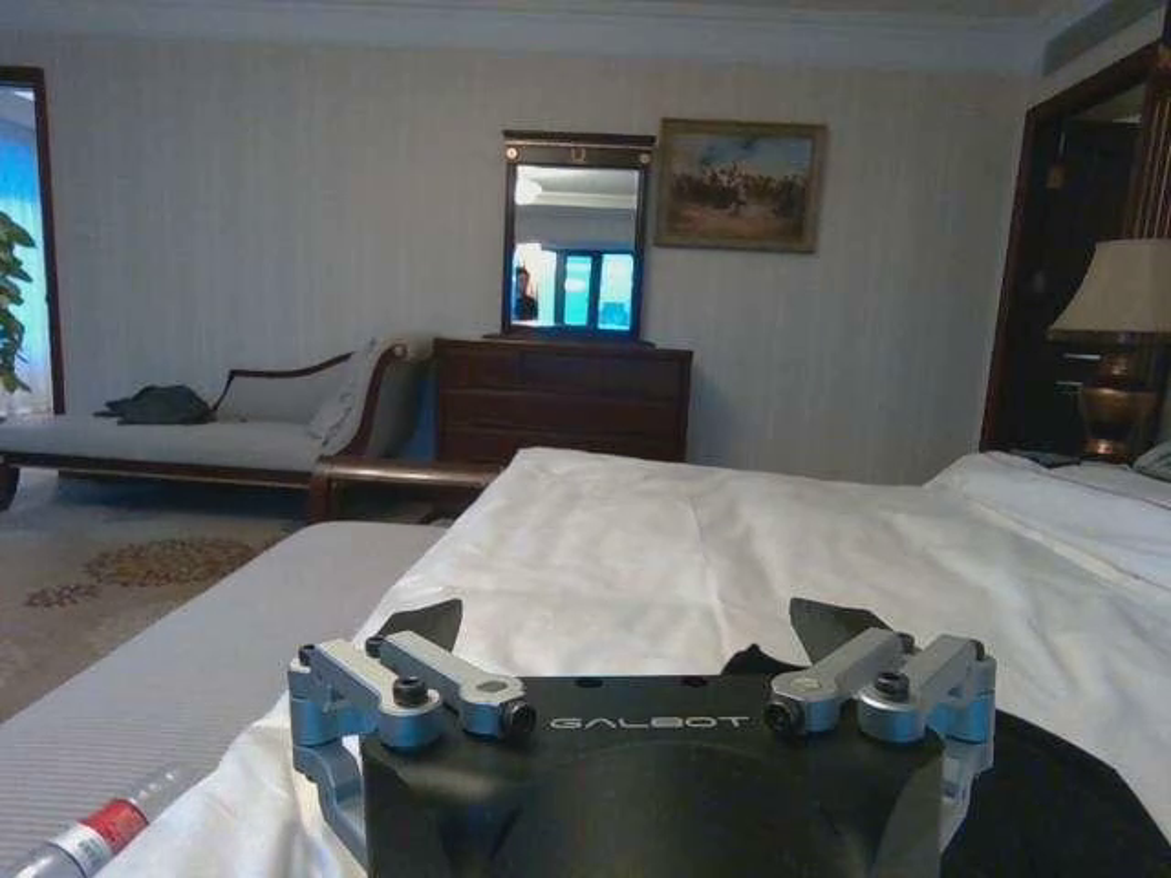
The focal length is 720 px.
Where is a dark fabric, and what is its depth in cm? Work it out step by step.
Pixel: (176, 403)
Edges: (107, 405), (207, 405)
Size in the image = 207 - 107 = 100 px
True size: about 47.7 cm
Distance = focal length * true size / size in the image = 720 * 47.7 / 100 = 343.4 cm
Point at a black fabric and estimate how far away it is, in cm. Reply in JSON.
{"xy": [1054, 813], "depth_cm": 49.6}
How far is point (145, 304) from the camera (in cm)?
372.6
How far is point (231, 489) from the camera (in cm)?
374.2
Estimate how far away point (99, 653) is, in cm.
195.1
